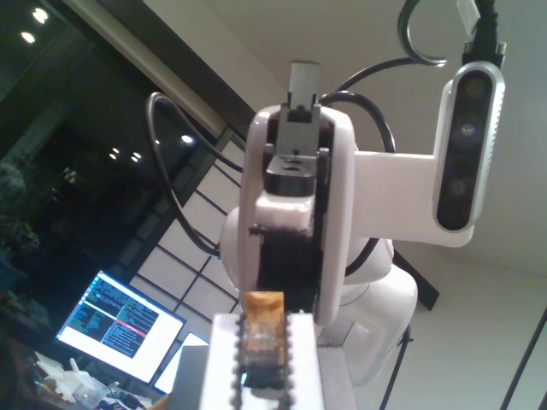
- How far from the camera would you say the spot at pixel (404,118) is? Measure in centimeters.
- 284.5cm
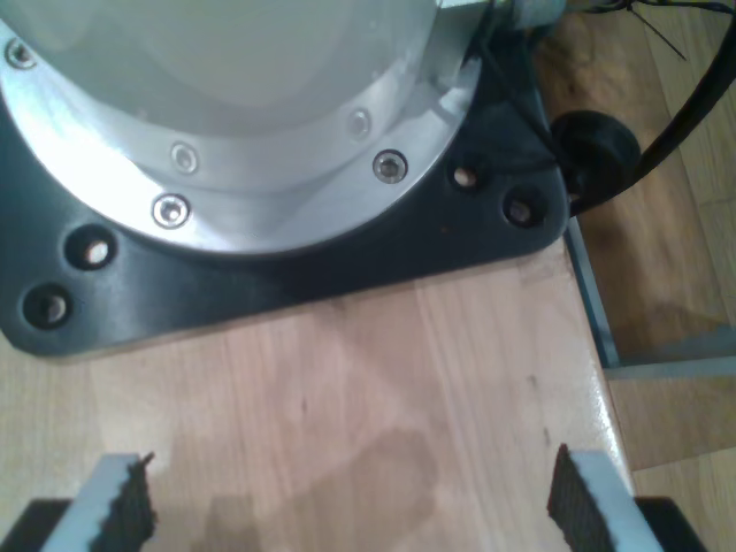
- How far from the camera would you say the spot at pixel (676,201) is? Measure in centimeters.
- 92.5cm
